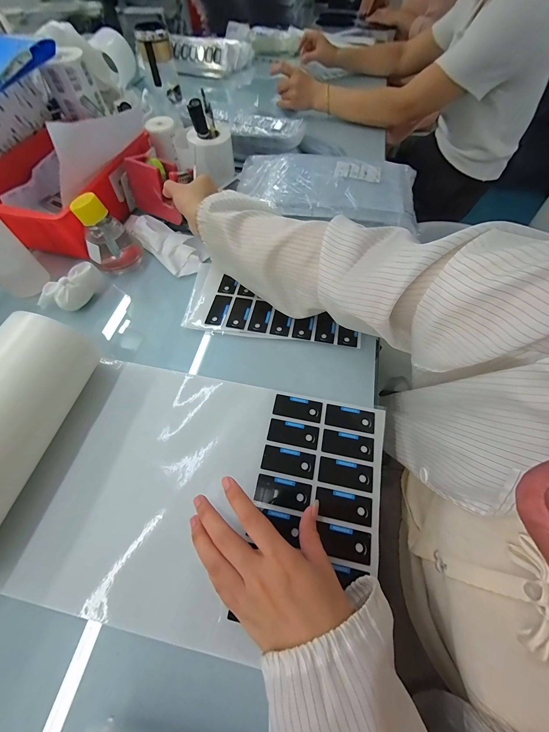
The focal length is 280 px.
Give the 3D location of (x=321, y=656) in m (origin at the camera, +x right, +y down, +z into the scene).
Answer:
(0.031, 0.191, 0.181)

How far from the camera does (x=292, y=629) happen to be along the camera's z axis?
7.64 inches

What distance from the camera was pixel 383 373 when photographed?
0.550 metres

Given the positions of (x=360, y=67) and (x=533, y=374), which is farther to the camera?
(x=360, y=67)

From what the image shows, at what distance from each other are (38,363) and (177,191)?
11.73 inches

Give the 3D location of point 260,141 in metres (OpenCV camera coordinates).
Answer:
(-0.029, -0.464, 0.570)

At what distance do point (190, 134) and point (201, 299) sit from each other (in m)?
0.330

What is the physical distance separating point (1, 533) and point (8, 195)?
1.752 feet

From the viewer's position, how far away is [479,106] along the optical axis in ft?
2.222

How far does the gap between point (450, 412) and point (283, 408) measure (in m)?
0.178

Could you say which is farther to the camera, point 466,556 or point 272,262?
point 272,262

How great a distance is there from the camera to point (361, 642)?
0.191m

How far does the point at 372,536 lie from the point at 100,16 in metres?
1.633

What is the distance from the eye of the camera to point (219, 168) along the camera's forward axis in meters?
0.551

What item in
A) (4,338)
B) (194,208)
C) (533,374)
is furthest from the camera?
(194,208)

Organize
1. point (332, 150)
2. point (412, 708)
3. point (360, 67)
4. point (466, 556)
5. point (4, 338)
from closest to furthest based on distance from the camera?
point (412, 708)
point (466, 556)
point (4, 338)
point (332, 150)
point (360, 67)

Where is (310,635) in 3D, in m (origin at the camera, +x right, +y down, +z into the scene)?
(0.025, 0.186, 0.191)

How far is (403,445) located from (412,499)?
3.25 inches

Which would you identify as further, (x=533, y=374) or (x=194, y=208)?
(x=194, y=208)

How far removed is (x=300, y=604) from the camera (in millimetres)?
202

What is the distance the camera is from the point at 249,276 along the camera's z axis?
14.92 inches

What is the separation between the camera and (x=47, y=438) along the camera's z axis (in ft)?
1.094

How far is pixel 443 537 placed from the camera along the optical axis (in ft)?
0.965
